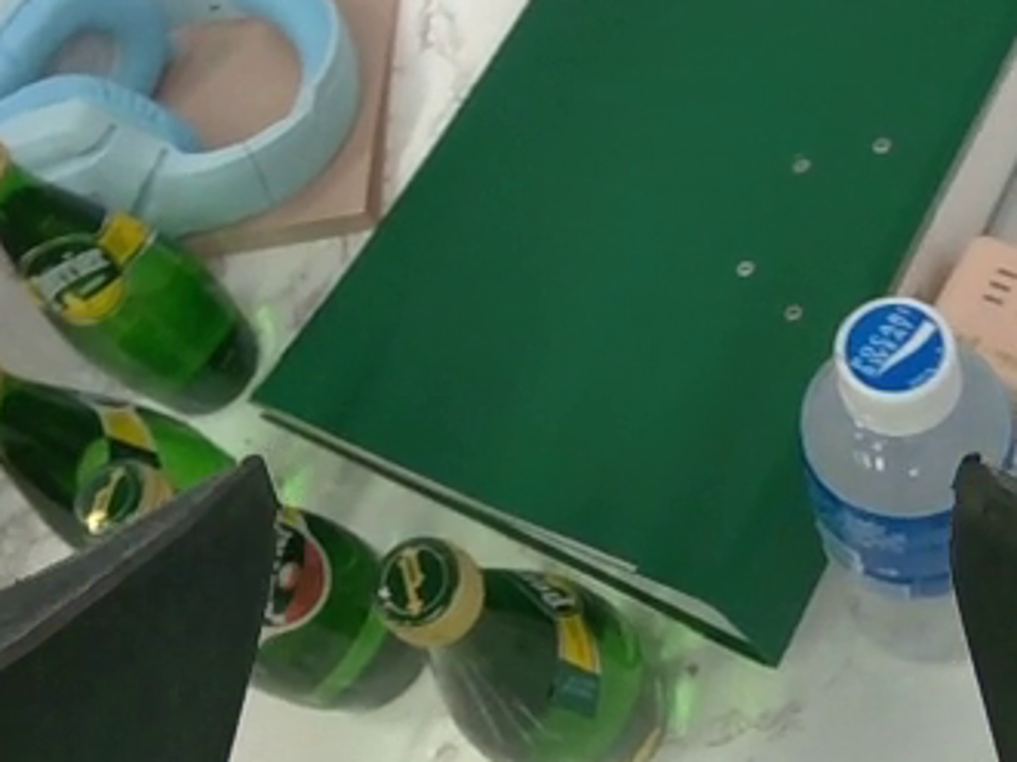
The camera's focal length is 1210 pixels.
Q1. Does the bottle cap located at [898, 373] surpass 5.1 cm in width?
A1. No.

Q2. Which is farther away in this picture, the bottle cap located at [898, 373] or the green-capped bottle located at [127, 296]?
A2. green-capped bottle

